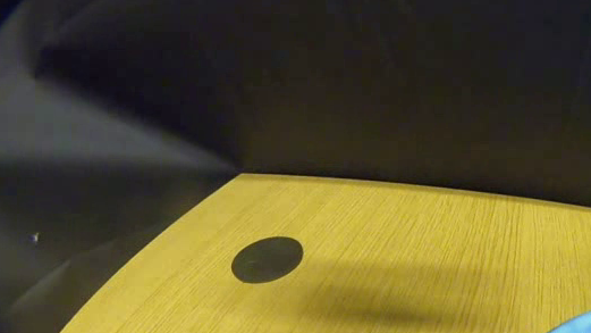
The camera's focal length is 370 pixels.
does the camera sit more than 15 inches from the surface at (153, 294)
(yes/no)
No.

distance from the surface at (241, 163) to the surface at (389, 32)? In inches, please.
~7.9 inches.

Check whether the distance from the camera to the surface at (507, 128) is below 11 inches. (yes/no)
Yes.

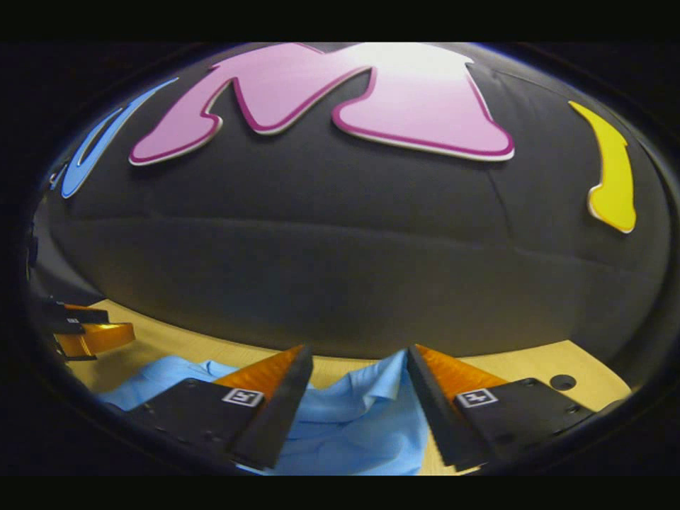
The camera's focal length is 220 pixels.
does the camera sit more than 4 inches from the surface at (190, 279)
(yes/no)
Yes.

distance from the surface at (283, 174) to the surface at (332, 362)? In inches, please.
~12.0 inches.

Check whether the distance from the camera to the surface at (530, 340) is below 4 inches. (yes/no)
No.

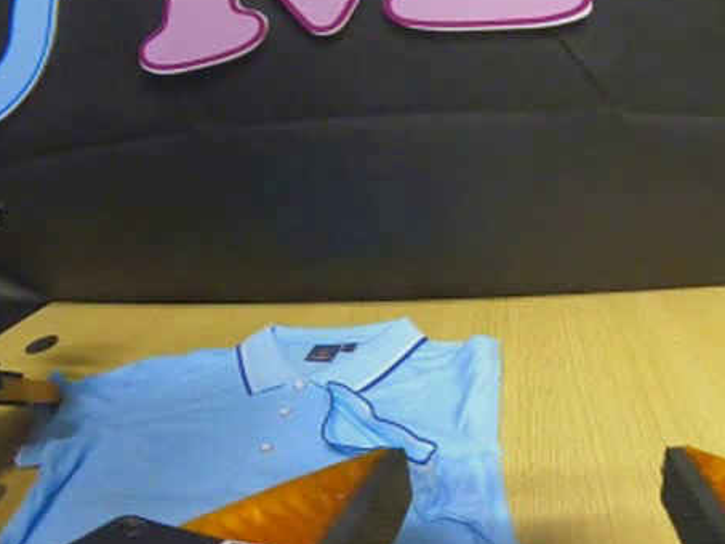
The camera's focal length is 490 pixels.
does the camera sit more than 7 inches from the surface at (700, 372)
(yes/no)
Yes.

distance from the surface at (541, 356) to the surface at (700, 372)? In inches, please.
~5.5 inches.

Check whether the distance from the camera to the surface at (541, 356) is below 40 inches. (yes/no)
Yes.

